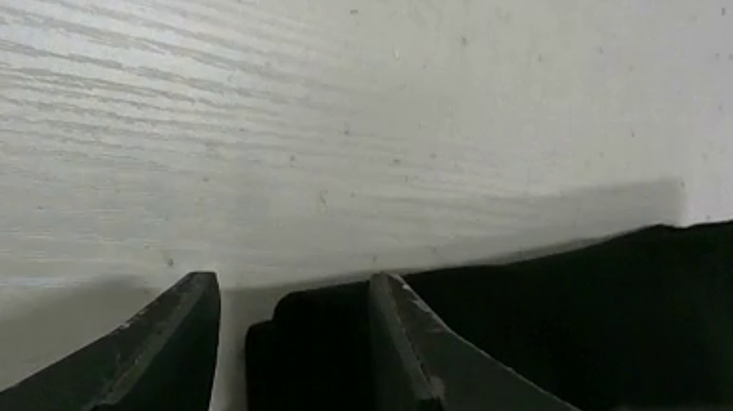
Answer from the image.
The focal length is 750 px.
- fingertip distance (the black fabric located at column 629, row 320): 14 centimetres
